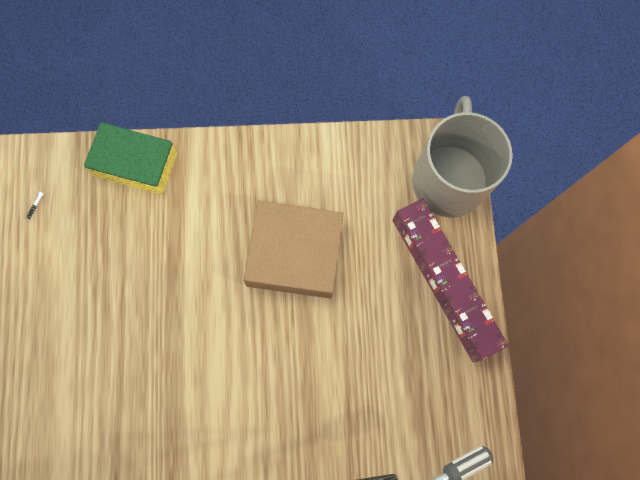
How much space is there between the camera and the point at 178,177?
753mm

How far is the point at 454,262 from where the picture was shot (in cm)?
69.5

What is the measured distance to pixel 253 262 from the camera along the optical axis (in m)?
0.688

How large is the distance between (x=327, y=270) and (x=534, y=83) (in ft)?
4.044

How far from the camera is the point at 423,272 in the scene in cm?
72.5

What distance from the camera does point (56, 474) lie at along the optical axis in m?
0.669

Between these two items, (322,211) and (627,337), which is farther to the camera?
(627,337)

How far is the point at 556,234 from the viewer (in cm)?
119.2

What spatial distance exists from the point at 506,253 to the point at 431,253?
0.844 metres

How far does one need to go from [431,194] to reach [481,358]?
0.618 ft

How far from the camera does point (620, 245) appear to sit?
3.149 feet

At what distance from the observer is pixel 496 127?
26.75 inches

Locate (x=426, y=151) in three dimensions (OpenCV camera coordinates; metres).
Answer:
(0.114, -0.095, 0.673)

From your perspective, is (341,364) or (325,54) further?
(325,54)

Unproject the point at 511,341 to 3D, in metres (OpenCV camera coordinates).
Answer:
(0.450, 0.239, 1.472)

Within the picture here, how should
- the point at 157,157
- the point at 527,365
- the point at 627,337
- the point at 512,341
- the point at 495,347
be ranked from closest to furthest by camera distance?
the point at 495,347 → the point at 157,157 → the point at 627,337 → the point at 527,365 → the point at 512,341

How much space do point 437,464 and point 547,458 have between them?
722 mm
